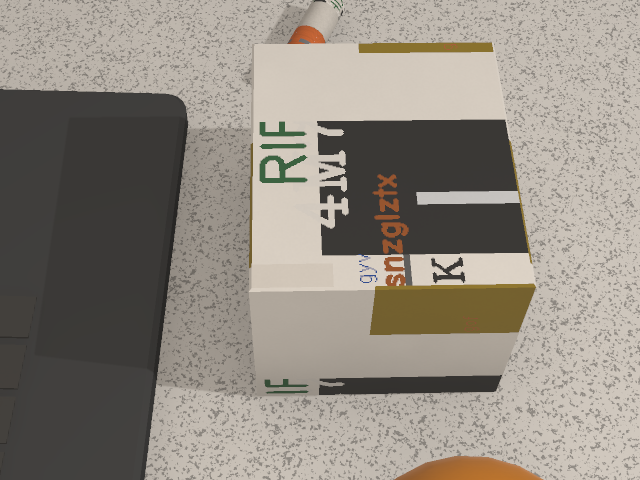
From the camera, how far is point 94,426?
0.319 meters

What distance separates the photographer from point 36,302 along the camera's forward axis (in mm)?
344

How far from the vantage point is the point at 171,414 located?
335 mm

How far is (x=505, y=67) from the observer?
16.81 inches

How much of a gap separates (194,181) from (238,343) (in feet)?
0.245

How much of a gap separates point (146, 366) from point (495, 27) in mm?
222

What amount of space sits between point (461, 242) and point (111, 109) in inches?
6.72

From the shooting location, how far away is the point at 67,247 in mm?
357

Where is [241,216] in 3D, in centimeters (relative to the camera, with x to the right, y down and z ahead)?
(-3.0, -0.9, 38.1)

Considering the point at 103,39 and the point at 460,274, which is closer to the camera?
the point at 460,274

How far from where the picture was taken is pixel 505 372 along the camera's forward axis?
346 mm

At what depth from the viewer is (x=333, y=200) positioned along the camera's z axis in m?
0.298

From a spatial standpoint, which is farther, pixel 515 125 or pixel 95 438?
pixel 515 125

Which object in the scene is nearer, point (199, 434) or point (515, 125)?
point (199, 434)

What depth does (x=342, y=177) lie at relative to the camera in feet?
0.993

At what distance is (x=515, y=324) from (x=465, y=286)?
0.095 feet

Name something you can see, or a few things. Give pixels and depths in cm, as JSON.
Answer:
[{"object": "box", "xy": [383, 220], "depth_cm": 29.4}]

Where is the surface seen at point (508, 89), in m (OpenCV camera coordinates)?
(0.080, -0.064, 0.420)
